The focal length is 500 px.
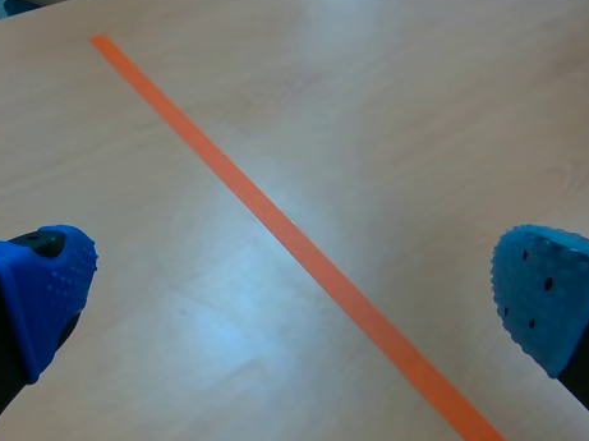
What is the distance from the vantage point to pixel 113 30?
517mm

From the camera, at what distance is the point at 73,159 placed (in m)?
0.403

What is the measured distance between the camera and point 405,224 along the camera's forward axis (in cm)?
39.3

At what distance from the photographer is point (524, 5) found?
61.1 cm

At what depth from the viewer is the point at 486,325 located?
34.6cm

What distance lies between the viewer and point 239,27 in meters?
0.538

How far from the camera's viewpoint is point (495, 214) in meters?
0.408

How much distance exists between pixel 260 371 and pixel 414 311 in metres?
0.114

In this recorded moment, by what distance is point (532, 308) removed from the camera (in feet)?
0.319

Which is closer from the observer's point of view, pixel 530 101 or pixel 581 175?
pixel 581 175

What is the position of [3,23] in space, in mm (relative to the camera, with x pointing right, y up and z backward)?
(-310, 210, -510)

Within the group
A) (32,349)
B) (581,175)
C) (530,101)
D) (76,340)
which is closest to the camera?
(32,349)

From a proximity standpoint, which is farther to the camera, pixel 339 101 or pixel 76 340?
pixel 339 101

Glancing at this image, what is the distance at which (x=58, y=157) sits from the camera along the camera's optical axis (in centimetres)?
40.3

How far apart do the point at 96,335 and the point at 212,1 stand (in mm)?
410

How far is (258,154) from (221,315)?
15.3 cm

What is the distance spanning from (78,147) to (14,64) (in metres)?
0.142

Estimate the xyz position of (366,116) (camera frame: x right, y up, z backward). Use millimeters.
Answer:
(64, 94, -465)

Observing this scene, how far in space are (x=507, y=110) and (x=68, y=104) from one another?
40.8 centimetres

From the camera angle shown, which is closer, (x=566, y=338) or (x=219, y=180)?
(x=566, y=338)

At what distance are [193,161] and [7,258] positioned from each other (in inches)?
13.29

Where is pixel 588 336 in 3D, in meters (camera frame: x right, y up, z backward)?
(0.048, -0.019, -0.086)

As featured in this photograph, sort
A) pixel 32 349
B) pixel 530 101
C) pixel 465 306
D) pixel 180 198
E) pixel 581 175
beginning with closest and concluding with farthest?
pixel 32 349, pixel 465 306, pixel 180 198, pixel 581 175, pixel 530 101
